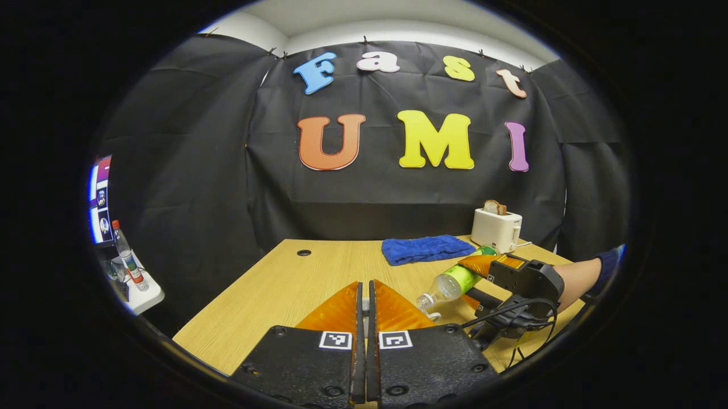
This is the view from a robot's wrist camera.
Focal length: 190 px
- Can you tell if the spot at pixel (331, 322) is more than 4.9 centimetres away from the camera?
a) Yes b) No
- a
